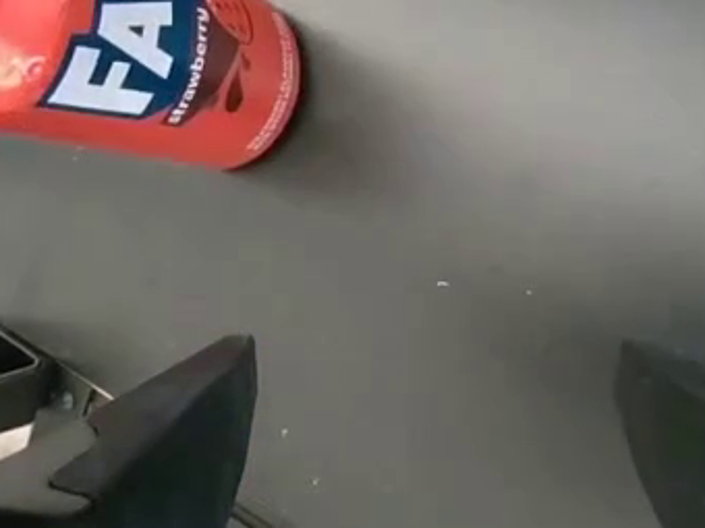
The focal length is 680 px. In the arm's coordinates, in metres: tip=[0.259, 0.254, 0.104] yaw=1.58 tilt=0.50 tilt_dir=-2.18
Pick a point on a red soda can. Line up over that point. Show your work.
Red soda can: at (46, 25)
Spot straight below the gripper: (554, 273)
Error right in the image ≈ -0.090 m
Error up in the image ≈ 0.062 m
Image right, in the arm's axes = (cos(yaw), sin(yaw)) = (cos(1.58), sin(1.58)) = (-0.009, 1.000)
Image up, in the arm's axes = (-sin(yaw), cos(yaw)) = (-1.000, -0.009)
Move = error right × image right + error up × image up = -0.090 × (-0.009, 1.000) + 0.062 × (-1.000, -0.009) = (-0.061, -0.091) m
Target = tip + move = (0.259, 0.254) + (-0.061, -0.091) = (0.198, 0.163) m
Distance to move = √((-0.061)² + (-0.091)²) = 0.110 m
Lined up before the move (within 0.02 m)? 0.110 ≥ 0.02, so no
